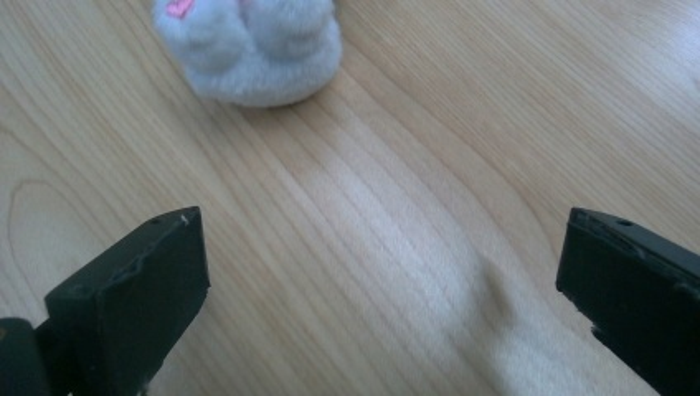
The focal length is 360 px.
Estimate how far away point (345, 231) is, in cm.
12.4
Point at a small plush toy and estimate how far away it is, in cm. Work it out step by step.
Pixel: (256, 48)
Endpoints: (172, 53), (340, 53)
Size in the image = 340 - 172 = 168 px
Actual size ~ 5.3 cm
Depth = focal length * actual size / size in the image = 360 * 5.3 / 168 = 11.4 cm
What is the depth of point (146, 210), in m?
0.126
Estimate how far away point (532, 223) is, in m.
0.127
